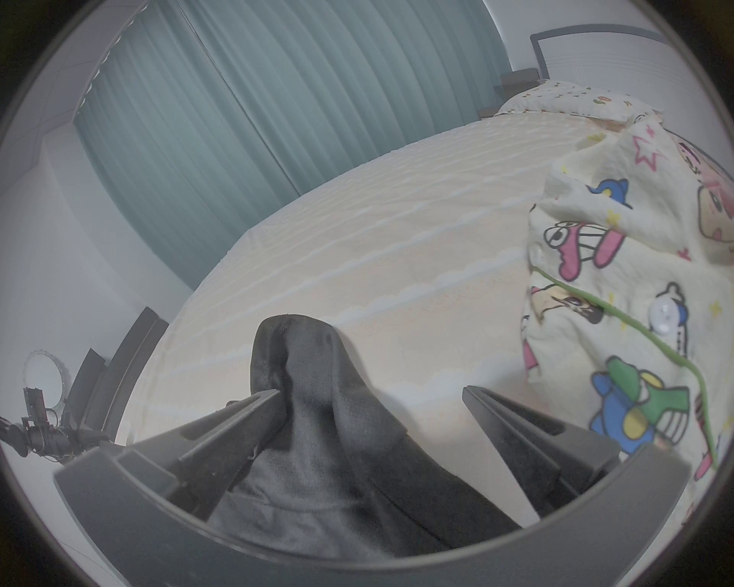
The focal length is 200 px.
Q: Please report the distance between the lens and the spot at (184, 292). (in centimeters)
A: 164.7cm
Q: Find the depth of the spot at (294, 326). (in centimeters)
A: 15.1cm
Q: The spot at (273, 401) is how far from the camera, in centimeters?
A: 8.3cm
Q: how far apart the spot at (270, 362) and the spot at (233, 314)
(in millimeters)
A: 223mm
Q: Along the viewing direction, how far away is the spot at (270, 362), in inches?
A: 5.0in
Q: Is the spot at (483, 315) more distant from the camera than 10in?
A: No
